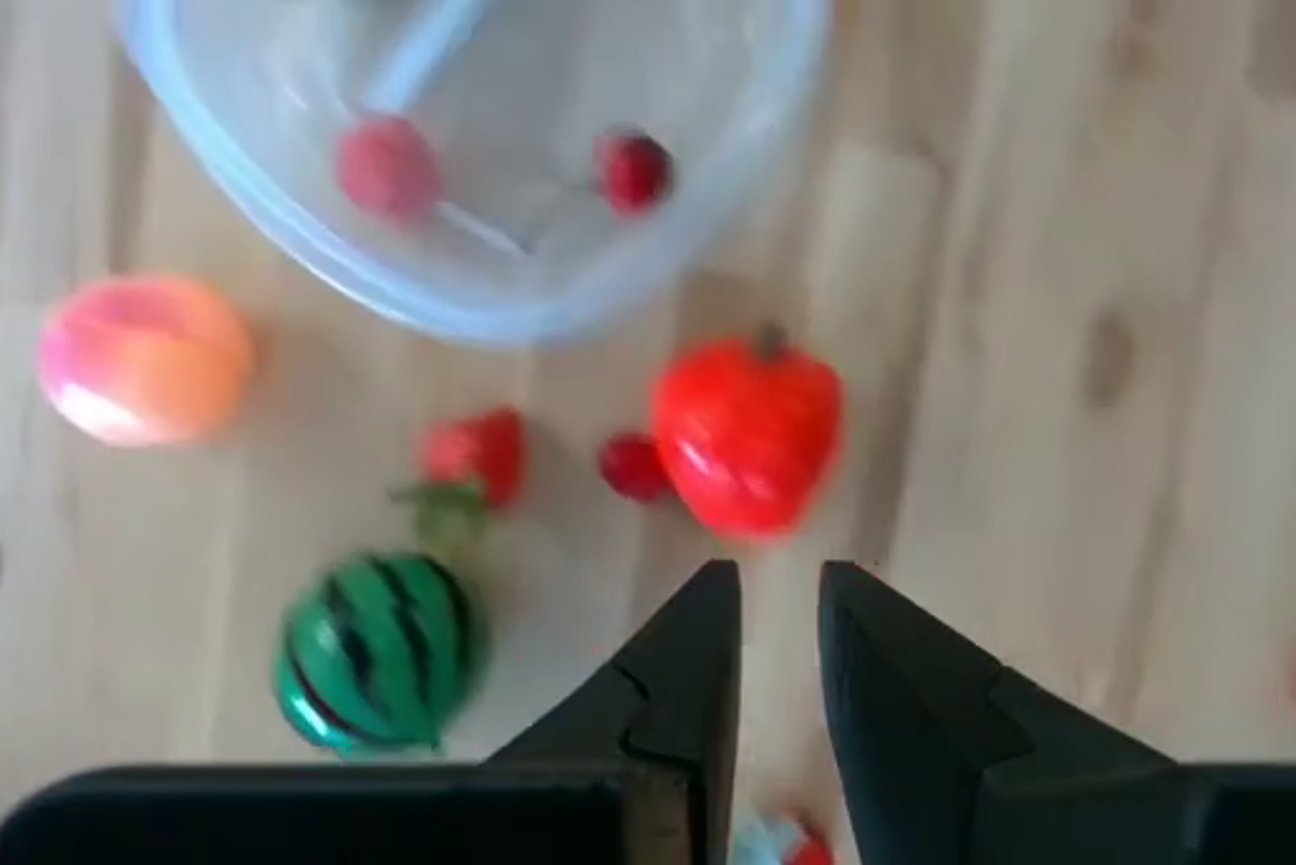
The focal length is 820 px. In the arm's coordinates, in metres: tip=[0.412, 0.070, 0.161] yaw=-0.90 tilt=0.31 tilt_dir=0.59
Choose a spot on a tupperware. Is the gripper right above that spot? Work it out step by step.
Tupperware: at (740, 152)
Going straight down, the gripper lands at: (745, 507)
Error right in the picture ≈ 0.000 m
Error up in the picture ≈ 0.114 m
Picture right, in the arm's axes = (cos(yaw), sin(yaw)) = (cos(-0.90), sin(-0.90)) = (0.622, -0.783)
Picture up, in the arm's axes = (-sin(yaw), cos(yaw)) = (0.783, 0.622)
Move = error right × picture right + error up × picture up = 0.000 × (0.622, -0.783) + 0.114 × (0.783, 0.622) = (0.089, 0.071) m
New position = tip + move = (0.412, 0.070) + (0.089, 0.071) = (0.501, 0.141) m
Distance to move = √(0.089² + 0.071²) = 0.114 m
Lined up (within 0.02 m)? 0.114 ≥ 0.02, so no
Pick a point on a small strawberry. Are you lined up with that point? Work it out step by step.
Small strawberry: at (472, 455)
Going straight down, the gripper lands at: (745, 507)
Error right in the picture ≈ -0.081 m
Error up in the picture ≈ 0.015 m
Picture right, in the arm's axes = (cos(yaw), sin(yaw)) = (cos(-0.90), sin(-0.90)) = (0.622, -0.783)
Picture up, in the arm's axes = (-sin(yaw), cos(yaw)) = (0.783, 0.622)
Move = error right × picture right + error up × picture up = -0.081 × (0.622, -0.783) + 0.015 × (0.783, 0.622) = (-0.039, 0.073) m
New position = tip + move = (0.412, 0.070) + (-0.039, 0.073) = (0.373, 0.143) m
Distance to move = √((-0.039)² + 0.073²) = 0.083 m
Lined up (within 0.02 m)? 0.083 ≥ 0.02, so no
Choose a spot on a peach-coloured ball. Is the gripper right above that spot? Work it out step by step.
Peach-coloured ball: at (144, 359)
Going straight down, the gripper lands at: (745, 507)
Error right in the picture ≈ -0.170 m
Error up in the picture ≈ 0.043 m
Picture right, in the arm's axes = (cos(yaw), sin(yaw)) = (cos(-0.90), sin(-0.90)) = (0.622, -0.783)
Picture up, in the arm's axes = (-sin(yaw), cos(yaw)) = (0.783, 0.622)
Move = error right × picture right + error up × picture up = -0.170 × (0.622, -0.783) + 0.043 × (0.783, 0.622) = (-0.072, 0.160) m
New position = tip + move = (0.412, 0.070) + (-0.072, 0.160) = (0.340, 0.230) m
Distance to move = √((-0.072)² + 0.160²) = 0.175 m
Lined up (within 0.02 m)? 0.175 ≥ 0.02, so no
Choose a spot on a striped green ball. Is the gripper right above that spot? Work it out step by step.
Striped green ball: at (379, 649)
Going straight down, the gripper lands at: (745, 507)
Error right in the picture ≈ -0.101 m
Error up in the picture ≈ -0.037 m
Picture right, in the arm's axes = (cos(yaw), sin(yaw)) = (cos(-0.90), sin(-0.90)) = (0.622, -0.783)
Picture up, in the arm's axes = (-sin(yaw), cos(yaw)) = (0.783, 0.622)
Move = error right × picture right + error up × picture up = -0.101 × (0.622, -0.783) + (-0.037) × (0.783, 0.622) = (-0.092, 0.056) m
New position = tip + move = (0.412, 0.070) + (-0.092, 0.056) = (0.320, 0.126) m
Distance to move = √((-0.092)² + 0.056²) = 0.108 m
Lined up (within 0.02 m)? 0.108 ≥ 0.02, so no
